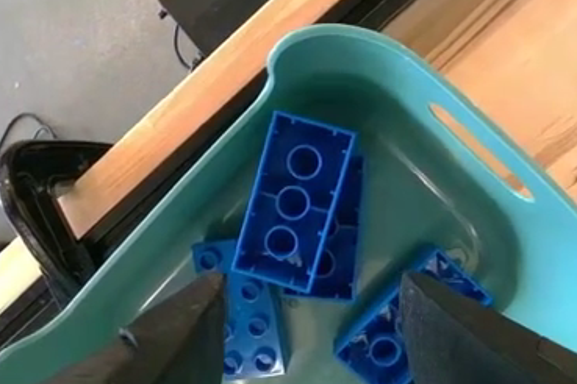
1. What does the arm have to do, in the gripper's frame, to bring its fingertips to the blue brick at pixel <258, 352> (cm)? Digits only. Positive means left and down and forward.
+1.9, +8.1, +9.4
2. the blue block at pixel <310, 147> less than 5 centimetres from the end effector fingertips
no
